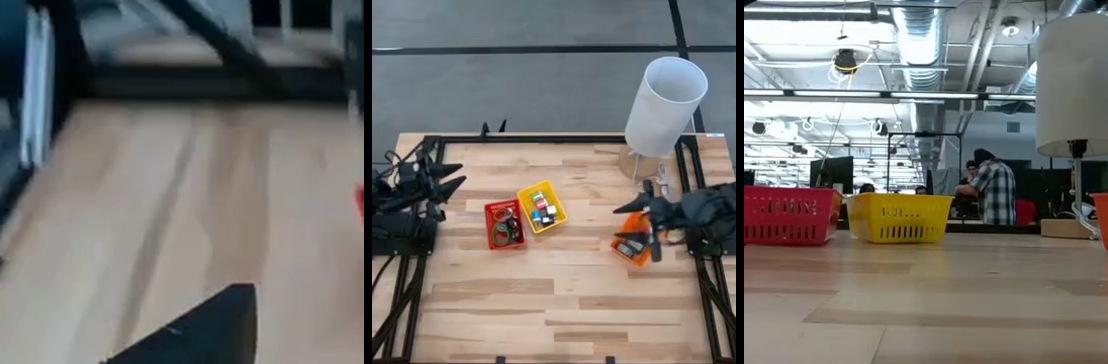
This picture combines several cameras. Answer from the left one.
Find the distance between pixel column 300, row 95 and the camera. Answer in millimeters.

704mm

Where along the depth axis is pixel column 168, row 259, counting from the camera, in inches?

21.6in

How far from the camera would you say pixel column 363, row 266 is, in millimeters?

507mm

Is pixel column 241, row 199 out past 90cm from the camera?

no

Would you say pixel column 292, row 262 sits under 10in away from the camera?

no

